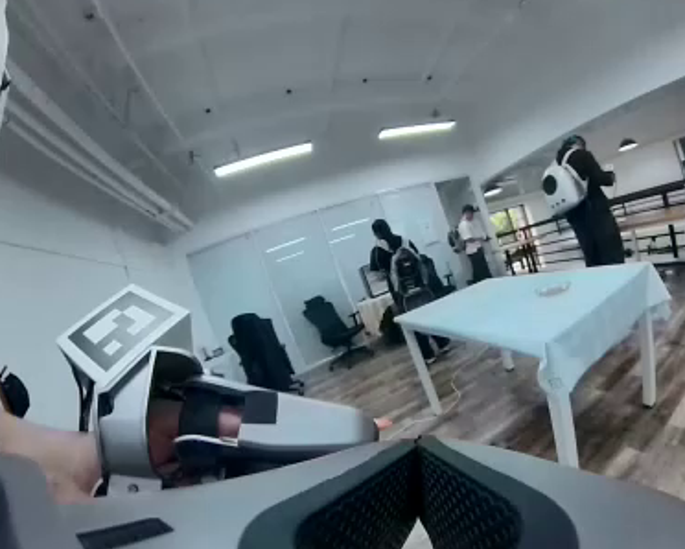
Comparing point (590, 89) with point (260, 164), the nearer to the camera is point (590, 89).
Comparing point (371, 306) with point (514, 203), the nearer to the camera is point (371, 306).
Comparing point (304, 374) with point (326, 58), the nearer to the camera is point (326, 58).
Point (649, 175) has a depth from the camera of 2.65 metres.
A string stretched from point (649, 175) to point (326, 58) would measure 5.09 metres.
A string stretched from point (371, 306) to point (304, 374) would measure 1.61 metres.
